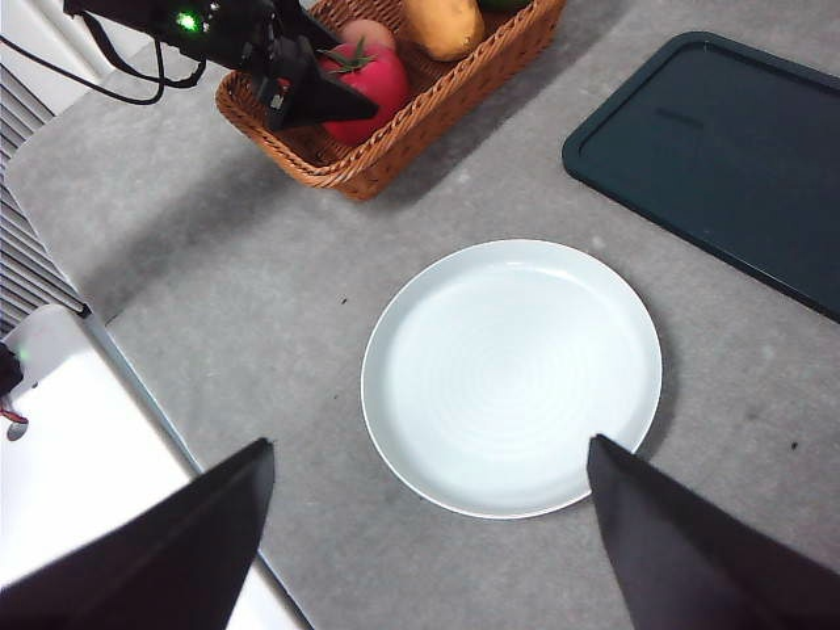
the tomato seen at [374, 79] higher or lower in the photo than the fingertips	Higher
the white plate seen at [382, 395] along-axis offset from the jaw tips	24 cm
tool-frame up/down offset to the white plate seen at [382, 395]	Down: 12 cm
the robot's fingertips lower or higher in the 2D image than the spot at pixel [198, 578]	Higher
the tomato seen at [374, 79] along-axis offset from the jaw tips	40 cm
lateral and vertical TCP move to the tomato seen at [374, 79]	Left: 4 cm and up: 7 cm
